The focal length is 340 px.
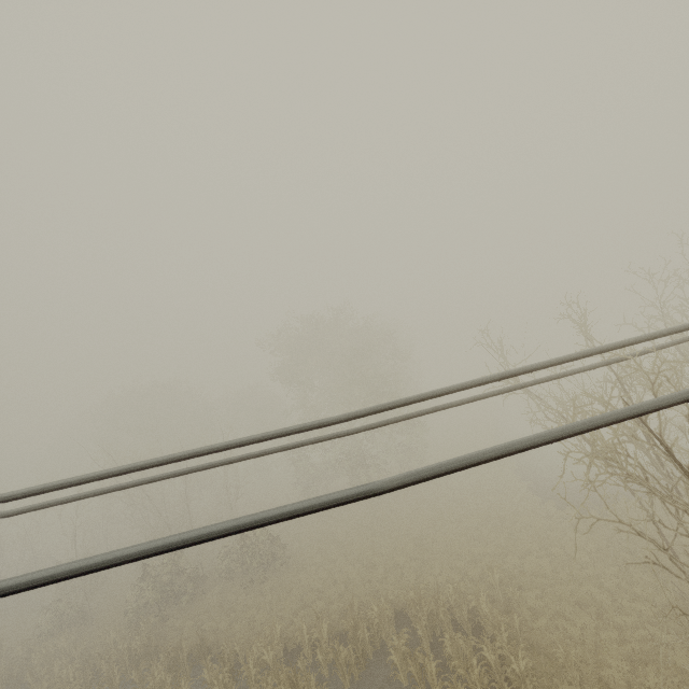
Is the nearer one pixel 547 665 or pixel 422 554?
pixel 547 665

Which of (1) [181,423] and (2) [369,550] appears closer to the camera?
(2) [369,550]

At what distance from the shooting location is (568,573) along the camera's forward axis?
15.8m

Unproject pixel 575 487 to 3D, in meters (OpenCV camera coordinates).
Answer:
(15.82, 9.77, 23.59)

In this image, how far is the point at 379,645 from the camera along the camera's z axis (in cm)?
1492

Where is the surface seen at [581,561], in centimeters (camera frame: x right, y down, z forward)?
(1112, 1016, 1614)

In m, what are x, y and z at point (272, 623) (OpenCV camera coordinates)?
(-3.40, 13.25, 16.34)

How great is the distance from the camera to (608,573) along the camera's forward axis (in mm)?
14695

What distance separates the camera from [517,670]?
1117 centimetres

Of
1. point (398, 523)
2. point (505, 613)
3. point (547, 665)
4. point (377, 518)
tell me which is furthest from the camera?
point (377, 518)

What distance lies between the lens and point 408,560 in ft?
67.0

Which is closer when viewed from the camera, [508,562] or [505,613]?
[505,613]

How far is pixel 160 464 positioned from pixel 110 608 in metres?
32.8

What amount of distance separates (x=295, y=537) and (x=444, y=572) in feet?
44.6

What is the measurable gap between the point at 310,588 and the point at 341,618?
3.62 metres

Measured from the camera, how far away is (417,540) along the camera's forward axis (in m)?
21.7

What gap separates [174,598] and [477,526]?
20.3m

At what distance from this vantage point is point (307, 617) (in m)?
17.8

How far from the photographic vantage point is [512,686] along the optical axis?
1079cm

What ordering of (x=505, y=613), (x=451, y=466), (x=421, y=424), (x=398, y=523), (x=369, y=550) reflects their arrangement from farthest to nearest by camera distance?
(x=421, y=424)
(x=398, y=523)
(x=369, y=550)
(x=505, y=613)
(x=451, y=466)
